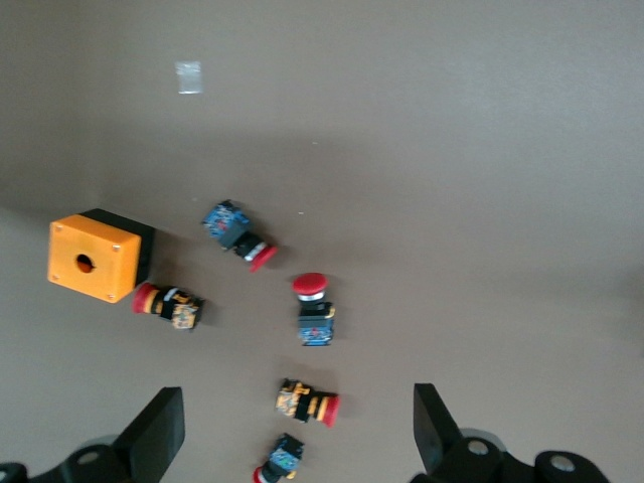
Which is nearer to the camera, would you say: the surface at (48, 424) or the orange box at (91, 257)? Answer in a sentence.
The surface at (48, 424) and the orange box at (91, 257) differ in depth, and the closer of them is the orange box at (91, 257).
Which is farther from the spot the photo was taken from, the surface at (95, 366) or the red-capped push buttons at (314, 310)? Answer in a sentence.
Comparing the surface at (95, 366) with the red-capped push buttons at (314, 310), the object at greater depth is the surface at (95, 366).
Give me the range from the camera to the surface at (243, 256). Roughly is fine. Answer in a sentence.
The camera sees the surface at (243, 256) at a depth of 42 centimetres.
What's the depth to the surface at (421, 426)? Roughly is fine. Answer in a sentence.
The camera is separated from the surface at (421, 426) by 14 centimetres.
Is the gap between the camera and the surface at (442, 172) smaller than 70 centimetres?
Yes
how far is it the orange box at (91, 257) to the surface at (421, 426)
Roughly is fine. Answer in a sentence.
As the crow flies, the orange box at (91, 257) to the surface at (421, 426) is 39 centimetres.
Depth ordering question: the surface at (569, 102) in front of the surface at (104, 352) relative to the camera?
Yes
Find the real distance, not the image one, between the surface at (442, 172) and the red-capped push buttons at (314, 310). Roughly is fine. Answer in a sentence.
The segment joining the surface at (442, 172) and the red-capped push buttons at (314, 310) has a length of 20 centimetres.
